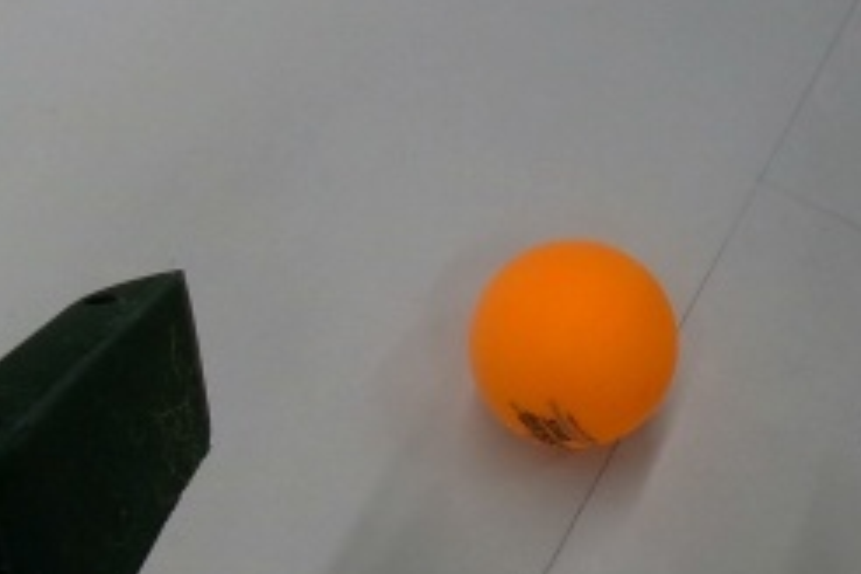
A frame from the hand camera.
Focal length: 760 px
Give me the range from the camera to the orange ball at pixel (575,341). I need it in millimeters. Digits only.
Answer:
131
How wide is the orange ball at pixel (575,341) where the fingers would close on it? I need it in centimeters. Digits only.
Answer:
3.8
